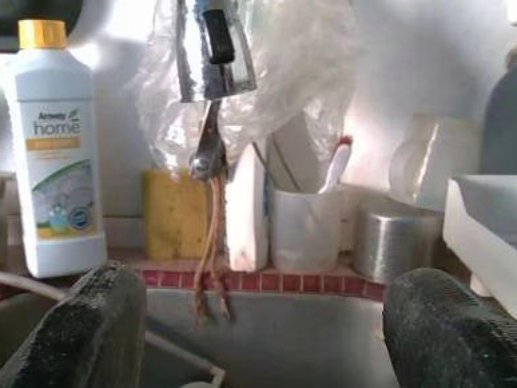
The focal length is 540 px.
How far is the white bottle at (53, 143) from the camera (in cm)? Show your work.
Real size ≈ 23.0 cm
Edge pixels: (43, 20), (64, 275)
Apparent size = √((64 − 43)² + (275 − 20)²) = 256 px
Distance = focal length × real size ÷ apparent size = 540 × 23.0 ÷ 256 = 48.5 cm
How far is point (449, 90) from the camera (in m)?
0.531
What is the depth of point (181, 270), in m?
0.540
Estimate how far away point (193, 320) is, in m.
0.529
